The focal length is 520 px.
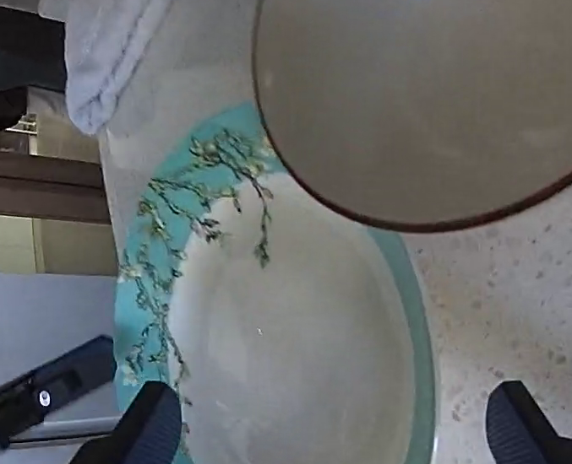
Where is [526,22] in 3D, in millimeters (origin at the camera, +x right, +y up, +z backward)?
(73, 66, -139)

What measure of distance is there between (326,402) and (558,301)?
0.299 feet

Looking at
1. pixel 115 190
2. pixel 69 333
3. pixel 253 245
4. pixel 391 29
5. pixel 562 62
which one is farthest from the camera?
pixel 69 333

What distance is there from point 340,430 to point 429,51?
0.449 ft

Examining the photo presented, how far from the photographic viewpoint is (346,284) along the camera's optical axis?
7.17 inches

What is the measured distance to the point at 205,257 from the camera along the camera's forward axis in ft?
0.79

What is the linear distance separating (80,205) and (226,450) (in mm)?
1214

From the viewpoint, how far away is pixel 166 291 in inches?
10.04

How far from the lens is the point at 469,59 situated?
0.15m

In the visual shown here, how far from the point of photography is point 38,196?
1242mm

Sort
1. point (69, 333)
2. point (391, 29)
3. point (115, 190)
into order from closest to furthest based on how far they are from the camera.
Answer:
point (391, 29) → point (115, 190) → point (69, 333)

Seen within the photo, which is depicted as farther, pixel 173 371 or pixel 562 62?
pixel 173 371

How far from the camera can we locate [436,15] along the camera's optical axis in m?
0.17

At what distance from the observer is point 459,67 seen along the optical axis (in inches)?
6.19

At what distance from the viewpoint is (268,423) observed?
206 millimetres

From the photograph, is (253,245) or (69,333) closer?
(253,245)

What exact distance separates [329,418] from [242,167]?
105mm

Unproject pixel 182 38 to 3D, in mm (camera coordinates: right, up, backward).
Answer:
(-67, 124, -314)

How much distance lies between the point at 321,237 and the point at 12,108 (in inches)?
80.90

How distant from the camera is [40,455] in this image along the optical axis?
89.8 centimetres

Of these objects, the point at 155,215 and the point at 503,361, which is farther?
the point at 155,215

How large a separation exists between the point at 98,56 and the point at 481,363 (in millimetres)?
342

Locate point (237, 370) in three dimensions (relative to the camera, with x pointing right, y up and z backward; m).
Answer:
(-0.022, -0.061, -0.225)
